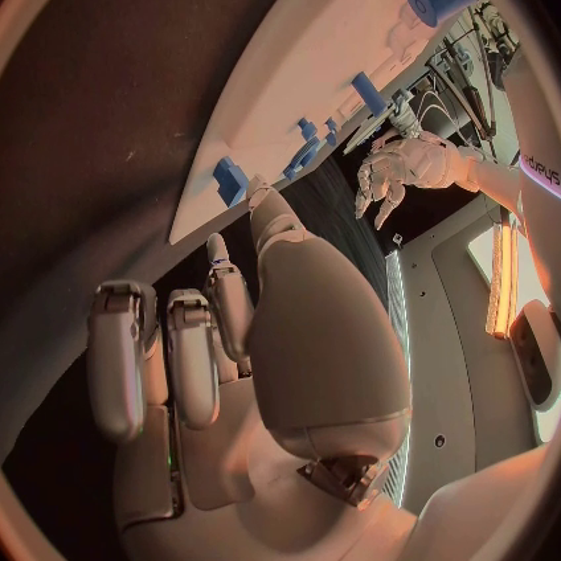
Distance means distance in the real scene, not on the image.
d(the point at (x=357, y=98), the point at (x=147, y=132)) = 29 cm
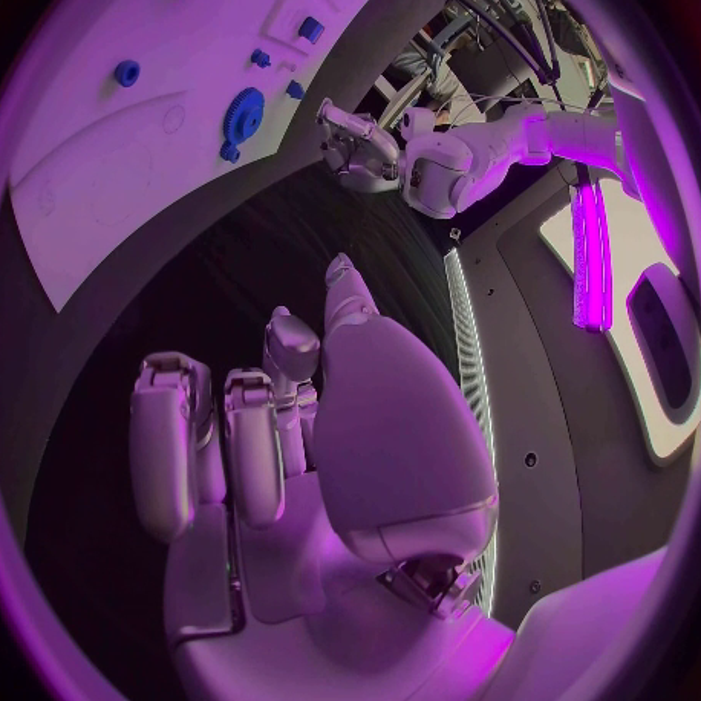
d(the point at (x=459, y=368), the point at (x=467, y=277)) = 104 cm
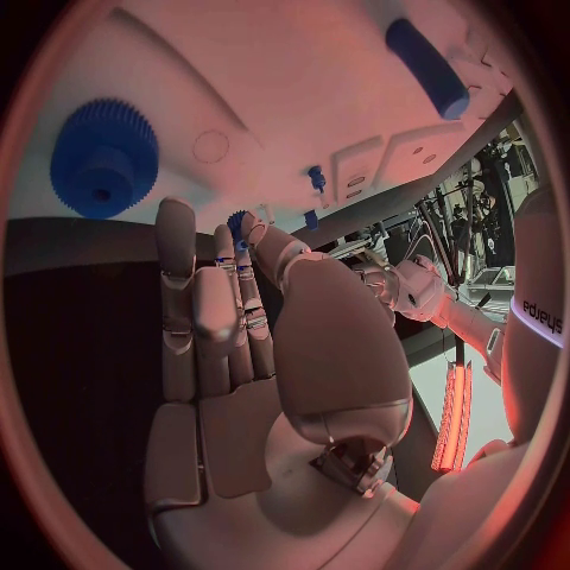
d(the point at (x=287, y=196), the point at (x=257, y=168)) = 7 cm
